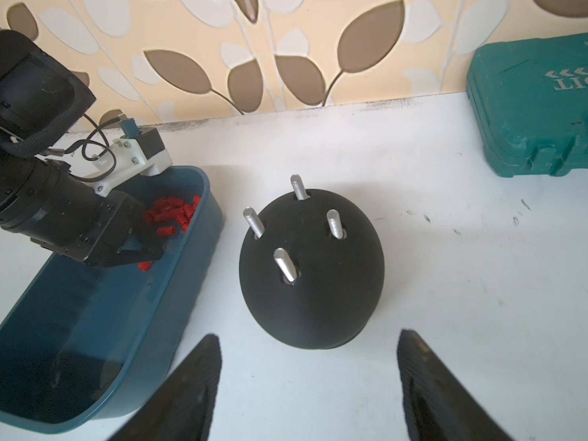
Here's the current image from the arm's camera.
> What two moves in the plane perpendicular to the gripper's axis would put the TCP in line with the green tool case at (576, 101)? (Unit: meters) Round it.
right: 0.28 meters / up: 0.05 meters
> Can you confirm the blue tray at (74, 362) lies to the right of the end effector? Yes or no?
no
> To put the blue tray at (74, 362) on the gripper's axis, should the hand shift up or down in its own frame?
down
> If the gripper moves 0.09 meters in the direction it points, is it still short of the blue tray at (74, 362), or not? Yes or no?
yes
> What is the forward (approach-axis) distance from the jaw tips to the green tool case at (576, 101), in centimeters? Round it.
about 23 centimeters
